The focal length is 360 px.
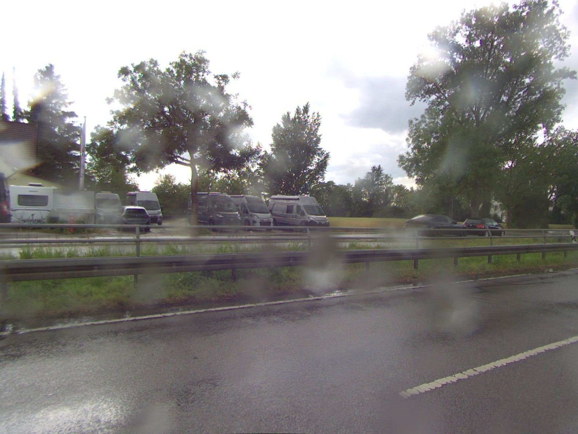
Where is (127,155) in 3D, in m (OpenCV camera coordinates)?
(-9.74, -3.55, 20.92)

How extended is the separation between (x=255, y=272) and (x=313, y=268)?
2403mm

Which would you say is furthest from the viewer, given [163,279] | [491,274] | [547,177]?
[547,177]

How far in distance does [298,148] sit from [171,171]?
3308 cm

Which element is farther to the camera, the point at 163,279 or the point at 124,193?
the point at 124,193

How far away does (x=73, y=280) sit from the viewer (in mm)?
6390

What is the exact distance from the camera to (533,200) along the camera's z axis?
53215 millimetres

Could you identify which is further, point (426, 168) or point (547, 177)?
point (547, 177)

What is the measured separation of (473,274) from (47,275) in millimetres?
10977

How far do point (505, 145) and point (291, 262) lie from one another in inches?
1707

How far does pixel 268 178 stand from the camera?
39473 mm

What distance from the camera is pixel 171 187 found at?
203 feet

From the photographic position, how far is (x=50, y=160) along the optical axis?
128 feet

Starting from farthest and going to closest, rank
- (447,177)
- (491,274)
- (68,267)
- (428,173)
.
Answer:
(428,173)
(447,177)
(491,274)
(68,267)

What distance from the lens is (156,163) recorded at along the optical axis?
2394 centimetres

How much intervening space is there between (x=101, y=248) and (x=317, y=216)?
18822 mm

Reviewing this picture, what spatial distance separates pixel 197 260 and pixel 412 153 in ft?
114

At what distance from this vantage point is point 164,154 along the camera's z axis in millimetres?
20279

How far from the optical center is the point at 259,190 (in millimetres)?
44250

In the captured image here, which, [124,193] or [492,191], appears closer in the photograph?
[492,191]

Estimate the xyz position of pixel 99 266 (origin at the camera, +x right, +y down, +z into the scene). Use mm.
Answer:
(-3222, 812, 5887)

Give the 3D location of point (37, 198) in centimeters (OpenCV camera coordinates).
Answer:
(-1545, -110, 2107)

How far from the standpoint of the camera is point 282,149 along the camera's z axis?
126ft
